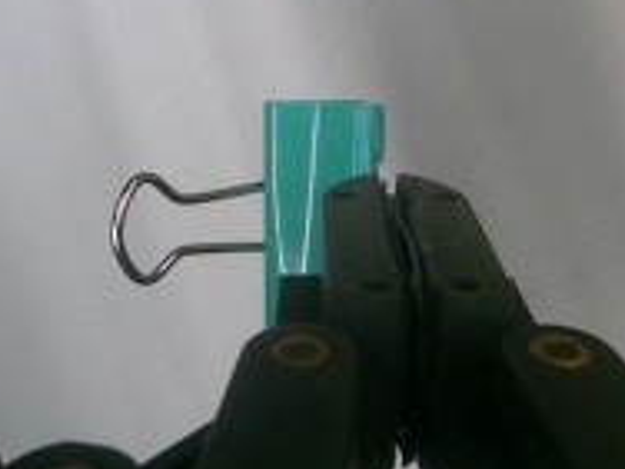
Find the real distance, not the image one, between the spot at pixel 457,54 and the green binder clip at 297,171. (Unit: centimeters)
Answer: 17.8cm.
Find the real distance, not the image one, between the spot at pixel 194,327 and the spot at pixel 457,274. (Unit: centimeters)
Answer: 20.9cm.
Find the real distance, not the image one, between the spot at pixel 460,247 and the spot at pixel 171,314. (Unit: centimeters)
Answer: 20.6cm.
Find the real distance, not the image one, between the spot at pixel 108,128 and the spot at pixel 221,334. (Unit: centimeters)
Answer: 9.0cm.
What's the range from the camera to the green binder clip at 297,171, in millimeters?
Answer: 123mm.
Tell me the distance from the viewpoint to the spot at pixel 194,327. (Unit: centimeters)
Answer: 28.3cm.
